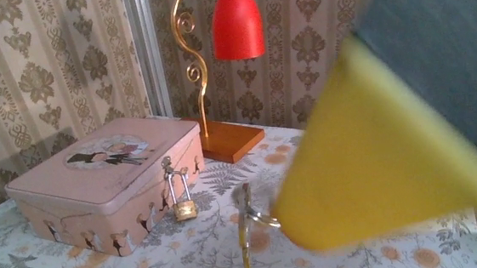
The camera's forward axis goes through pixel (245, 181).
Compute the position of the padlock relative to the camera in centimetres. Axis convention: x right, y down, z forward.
(-8.3, 3.8, 47.0)
